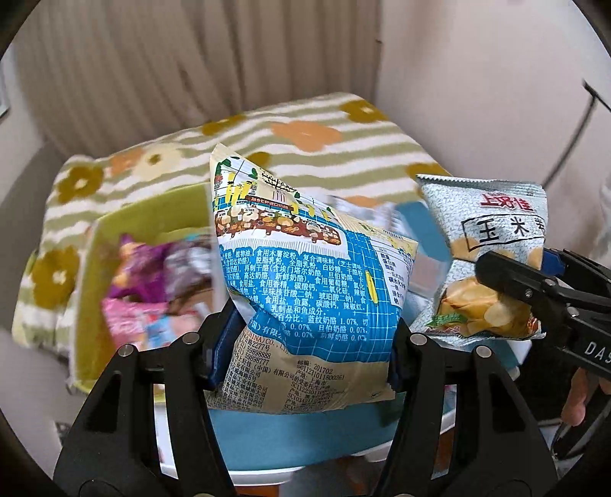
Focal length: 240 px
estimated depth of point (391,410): 24.5 cm
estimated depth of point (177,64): 76.8 cm
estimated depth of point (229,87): 103.1 cm
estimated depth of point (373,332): 7.5 cm
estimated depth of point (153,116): 92.2 cm
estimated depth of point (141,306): 29.7 cm
